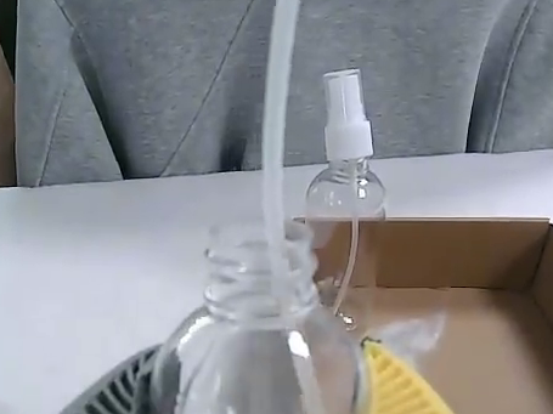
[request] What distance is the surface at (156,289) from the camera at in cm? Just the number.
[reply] 35.6
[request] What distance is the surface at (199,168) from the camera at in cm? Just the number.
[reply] 50.8
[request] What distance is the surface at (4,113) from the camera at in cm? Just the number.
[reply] 136.1
